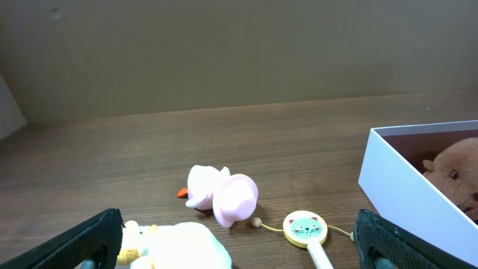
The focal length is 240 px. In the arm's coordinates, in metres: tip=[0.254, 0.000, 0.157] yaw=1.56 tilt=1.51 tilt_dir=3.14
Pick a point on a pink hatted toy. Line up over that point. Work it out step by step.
Pink hatted toy: pixel (221, 191)
Where the gripper would land: below the image
Gap right in the image ≈ -0.030 m
Gap up in the image ≈ 0.146 m
Image right, in the arm's axes = (cos(yaw), sin(yaw)) = (cos(1.56), sin(1.56)) = (0.011, 1.000)
Image up, in the arm's axes = (-sin(yaw), cos(yaw)) = (-1.000, 0.011)
Move = gap right × image right + gap up × image up = -0.030 × (0.011, 1.000) + 0.146 × (-1.000, 0.011) = (-0.146, -0.028) m
Target = tip + move = (0.254, 0.000) + (-0.146, -0.028) = (0.108, -0.028) m
Distance to move = √((-0.146)² + (-0.028)²) = 0.149 m
Lined up before the move (within 0.02 m)? 0.149 ≥ 0.02, so no
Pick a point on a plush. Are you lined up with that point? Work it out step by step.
Plush: pixel (452, 172)
Where the gripper would land: below the image
Gap right in the image ≈ 0.232 m
Gap up in the image ≈ 0.150 m
Image right, in the arm's axes = (cos(yaw), sin(yaw)) = (cos(1.56), sin(1.56)) = (0.011, 1.000)
Image up, in the arm's axes = (-sin(yaw), cos(yaw)) = (-1.000, 0.011)
Move = gap right × image right + gap up × image up = 0.232 × (0.011, 1.000) + 0.150 × (-1.000, 0.011) = (-0.147, 0.234) m
Target = tip + move = (0.254, 0.000) + (-0.147, 0.234) = (0.107, 0.234) m
Distance to move = √((-0.147)² + 0.234²) = 0.276 m
Lined up (within 0.02 m)? 0.276 ≥ 0.02, so no
